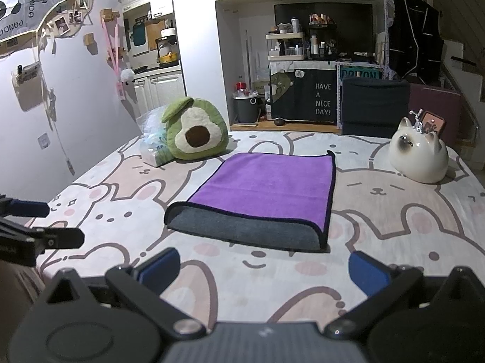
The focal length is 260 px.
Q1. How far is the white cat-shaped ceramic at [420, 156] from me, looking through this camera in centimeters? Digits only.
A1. 51.3

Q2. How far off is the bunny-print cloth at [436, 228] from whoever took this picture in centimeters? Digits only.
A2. 40.9

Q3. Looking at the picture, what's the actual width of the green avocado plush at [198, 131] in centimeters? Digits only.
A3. 16.9

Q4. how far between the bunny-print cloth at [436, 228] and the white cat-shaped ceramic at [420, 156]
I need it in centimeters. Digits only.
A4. 18.3

